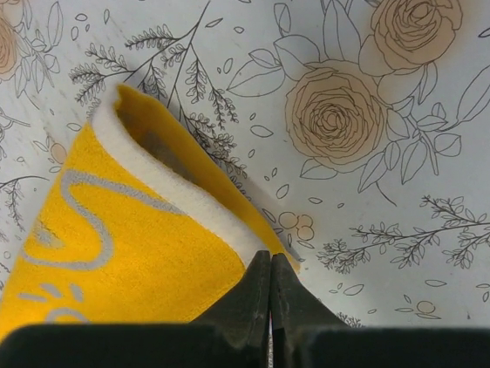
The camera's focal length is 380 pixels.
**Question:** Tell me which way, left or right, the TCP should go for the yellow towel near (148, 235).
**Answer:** left

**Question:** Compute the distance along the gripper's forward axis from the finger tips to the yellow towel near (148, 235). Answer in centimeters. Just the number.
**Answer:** 3.0

